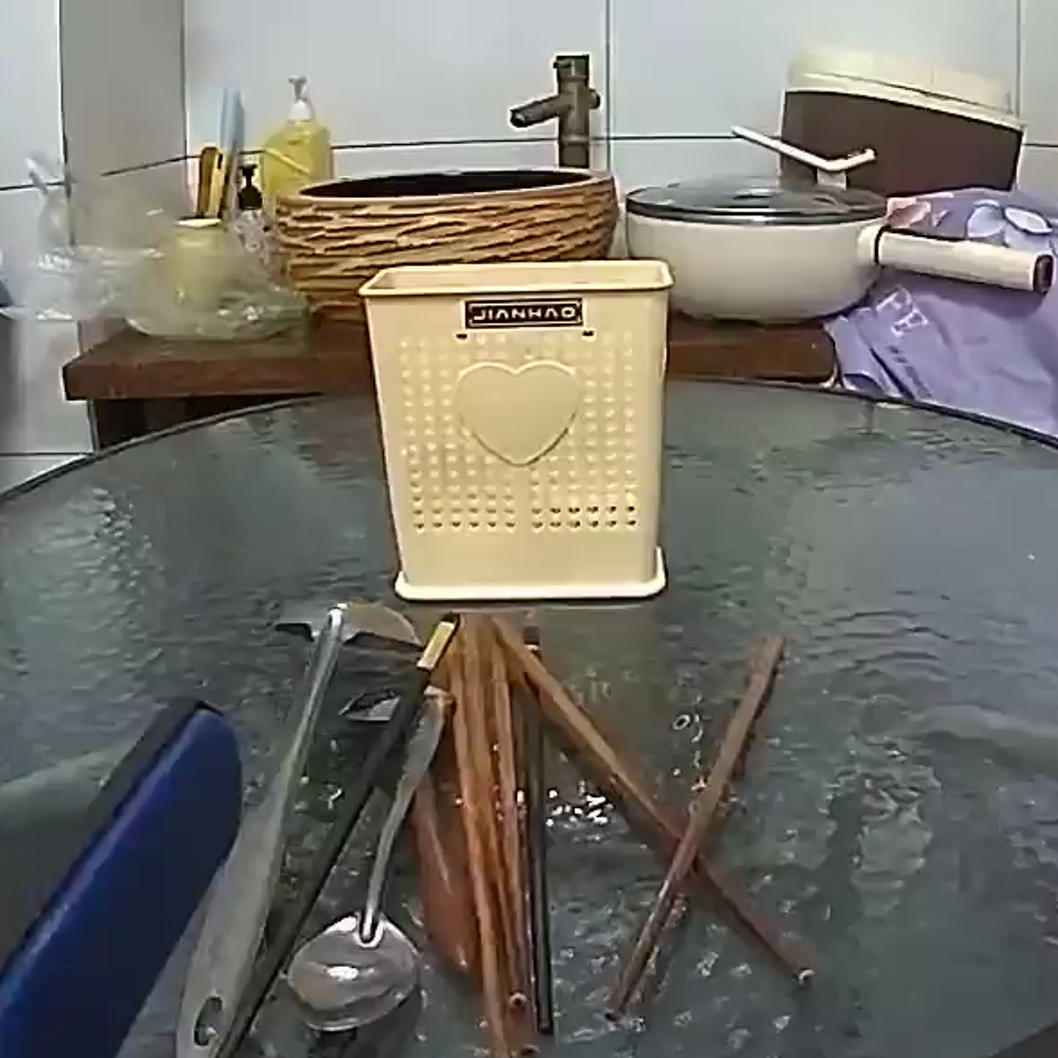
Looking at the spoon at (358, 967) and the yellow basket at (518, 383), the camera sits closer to the spoon.
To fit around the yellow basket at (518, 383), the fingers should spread 13 cm.
